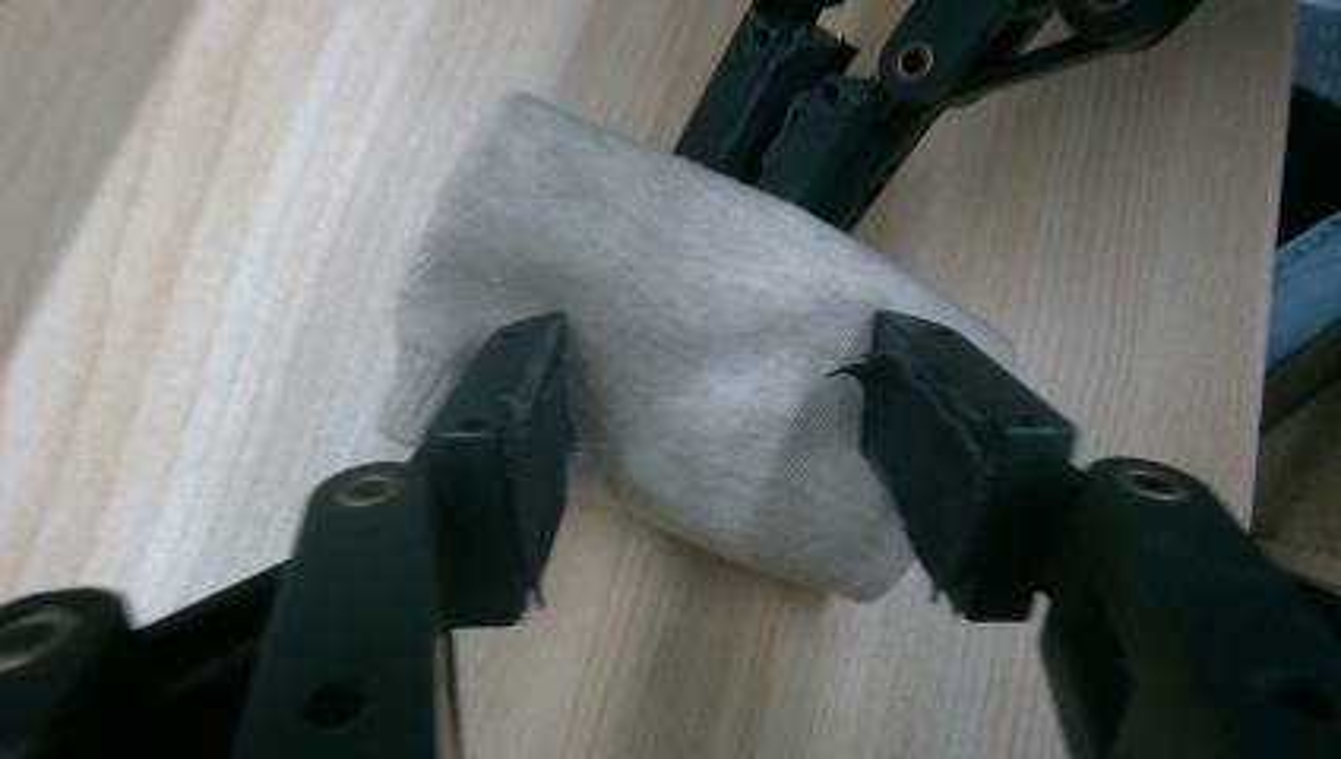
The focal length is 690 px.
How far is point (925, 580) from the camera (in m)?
0.128
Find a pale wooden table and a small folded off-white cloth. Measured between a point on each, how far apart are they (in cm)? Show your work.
Pale wooden table: pixel (1108, 238), depth ≈ 14.5 cm
Small folded off-white cloth: pixel (697, 381), depth ≈ 10.8 cm
Difference in the image plane ≈ 9.4 cm
Depth difference = 14.5 - 10.8 = 3.7 cm
Total distance = √(difference in the image plane² + depth difference²) = √(9.4² + 3.7²) = 10.1 cm
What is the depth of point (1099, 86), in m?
0.153
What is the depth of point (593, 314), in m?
0.096
